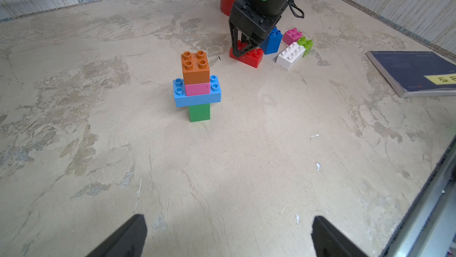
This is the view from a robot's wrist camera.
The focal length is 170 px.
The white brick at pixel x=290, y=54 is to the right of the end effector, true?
Yep.
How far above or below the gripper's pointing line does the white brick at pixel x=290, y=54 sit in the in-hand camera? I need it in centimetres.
Up 4.7 cm.
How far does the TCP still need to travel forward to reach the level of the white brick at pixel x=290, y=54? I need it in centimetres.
Approx. 31.6 cm.
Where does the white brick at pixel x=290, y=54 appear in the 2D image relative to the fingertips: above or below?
Above.
